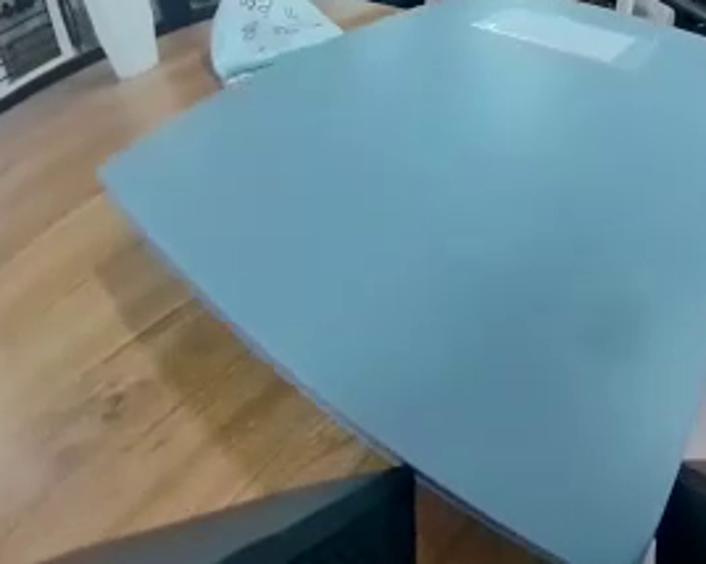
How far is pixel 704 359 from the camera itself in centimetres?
6.7

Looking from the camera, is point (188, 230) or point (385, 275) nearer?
point (385, 275)

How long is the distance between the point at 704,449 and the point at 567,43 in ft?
0.640

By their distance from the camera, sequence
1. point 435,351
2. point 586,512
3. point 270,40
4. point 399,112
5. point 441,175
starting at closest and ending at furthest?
1. point 586,512
2. point 435,351
3. point 441,175
4. point 399,112
5. point 270,40

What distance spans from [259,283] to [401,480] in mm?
64

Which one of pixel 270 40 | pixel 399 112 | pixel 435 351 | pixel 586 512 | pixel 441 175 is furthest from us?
pixel 270 40

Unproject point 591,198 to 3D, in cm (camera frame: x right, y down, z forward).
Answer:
(6.6, -2.5, 9.8)

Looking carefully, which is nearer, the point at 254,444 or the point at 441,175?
the point at 441,175

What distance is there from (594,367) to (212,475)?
0.132m

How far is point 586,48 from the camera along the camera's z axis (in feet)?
0.491

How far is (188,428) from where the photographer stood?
157 mm

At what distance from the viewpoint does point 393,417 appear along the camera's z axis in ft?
0.273

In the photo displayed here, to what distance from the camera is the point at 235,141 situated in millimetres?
156

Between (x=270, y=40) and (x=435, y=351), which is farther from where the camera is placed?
(x=270, y=40)

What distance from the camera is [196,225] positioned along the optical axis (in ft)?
0.450

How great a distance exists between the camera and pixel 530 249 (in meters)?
0.096

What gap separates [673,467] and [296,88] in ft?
0.605

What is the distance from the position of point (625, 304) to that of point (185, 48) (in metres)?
0.640

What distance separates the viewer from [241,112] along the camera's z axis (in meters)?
0.167

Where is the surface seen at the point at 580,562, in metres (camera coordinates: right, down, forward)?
(0.035, 0.052, 0.054)

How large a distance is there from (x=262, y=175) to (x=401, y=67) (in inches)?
2.98

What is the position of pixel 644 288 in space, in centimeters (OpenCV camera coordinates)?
(7.0, 0.2, 8.0)

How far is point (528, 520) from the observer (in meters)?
0.063
